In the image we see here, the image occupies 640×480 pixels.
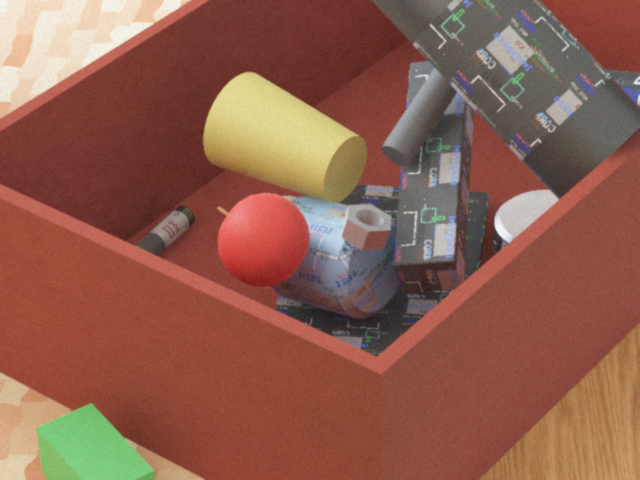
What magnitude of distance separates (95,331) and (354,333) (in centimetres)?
21.2

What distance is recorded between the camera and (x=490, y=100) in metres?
1.481

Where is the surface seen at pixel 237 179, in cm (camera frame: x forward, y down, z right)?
(175.2, -5.1, -6.9)

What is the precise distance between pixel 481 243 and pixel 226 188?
0.230 metres

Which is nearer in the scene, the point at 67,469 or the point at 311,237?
the point at 67,469

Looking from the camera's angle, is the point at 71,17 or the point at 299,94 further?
the point at 71,17

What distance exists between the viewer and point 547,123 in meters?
1.467

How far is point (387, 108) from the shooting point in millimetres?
1836

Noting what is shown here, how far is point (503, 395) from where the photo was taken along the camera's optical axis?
1432mm

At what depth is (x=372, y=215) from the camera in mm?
1506

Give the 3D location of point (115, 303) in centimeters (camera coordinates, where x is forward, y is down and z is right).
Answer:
(141.8, 4.3, -13.9)

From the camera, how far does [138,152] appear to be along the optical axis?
5.433ft

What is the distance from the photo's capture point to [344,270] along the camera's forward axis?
1.510 m

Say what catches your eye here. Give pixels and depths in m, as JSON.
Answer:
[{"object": "battery", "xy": [167, 231], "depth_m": 1.665}, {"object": "box", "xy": [435, 199], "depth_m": 1.540}]

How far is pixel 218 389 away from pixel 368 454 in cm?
12.5

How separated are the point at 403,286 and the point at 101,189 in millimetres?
264

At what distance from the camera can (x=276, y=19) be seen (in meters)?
1.747
